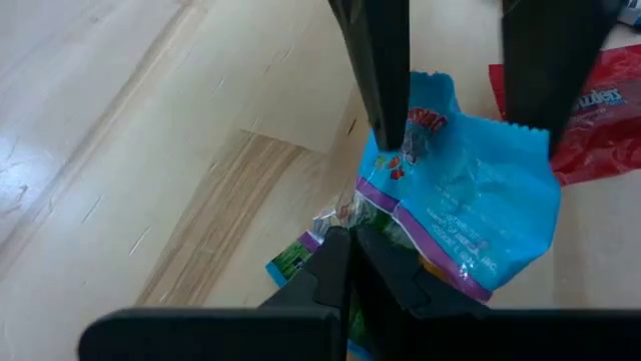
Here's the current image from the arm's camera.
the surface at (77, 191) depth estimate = 12 cm
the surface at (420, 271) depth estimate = 7 cm
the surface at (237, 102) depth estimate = 14 cm
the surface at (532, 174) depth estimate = 8 cm
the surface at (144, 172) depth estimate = 12 cm
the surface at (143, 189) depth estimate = 12 cm
